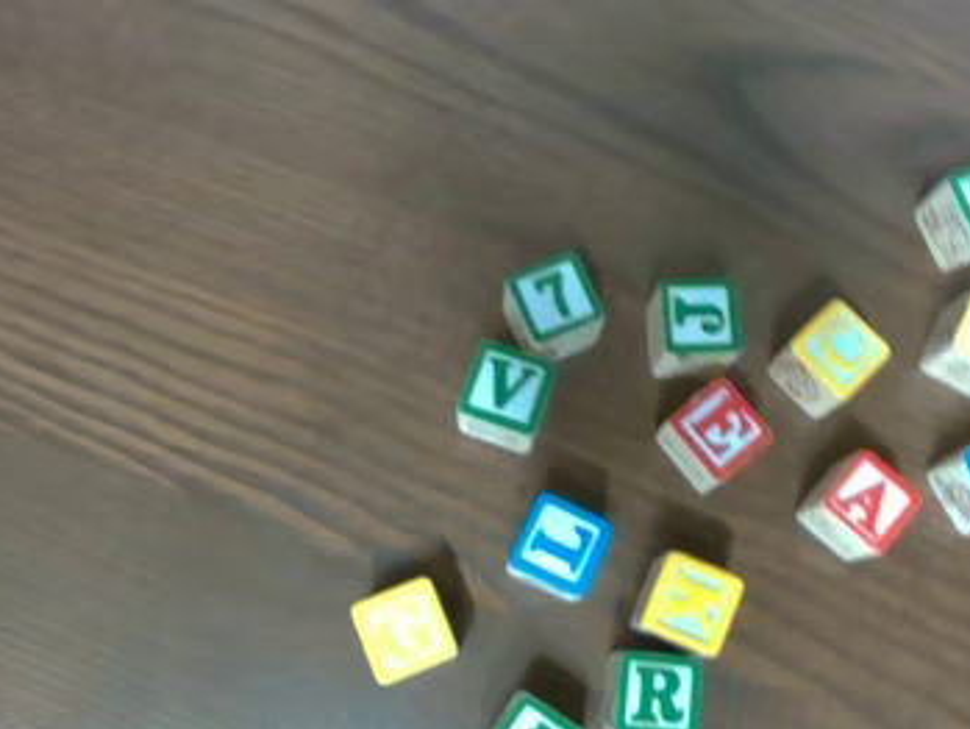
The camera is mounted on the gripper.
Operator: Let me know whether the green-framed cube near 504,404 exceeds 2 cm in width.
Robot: Yep
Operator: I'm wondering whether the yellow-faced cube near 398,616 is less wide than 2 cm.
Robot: Nope
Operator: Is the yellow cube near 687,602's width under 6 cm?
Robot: Yep
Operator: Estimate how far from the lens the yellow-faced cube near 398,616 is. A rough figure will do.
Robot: 32 cm
